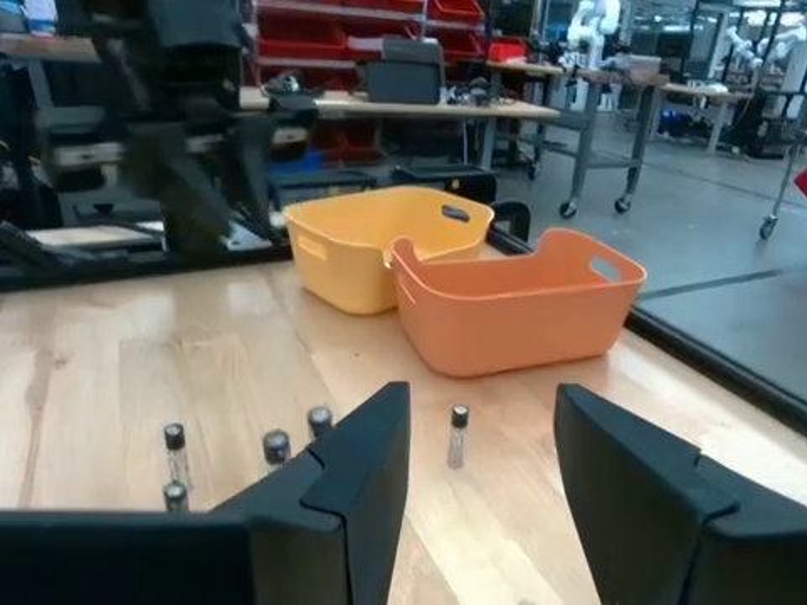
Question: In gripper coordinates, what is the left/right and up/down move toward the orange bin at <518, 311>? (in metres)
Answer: Move the gripper 0.053 m right and 0.096 m down.

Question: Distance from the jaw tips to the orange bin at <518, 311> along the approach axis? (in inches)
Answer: The orange bin at <518, 311>: 11.7 in.

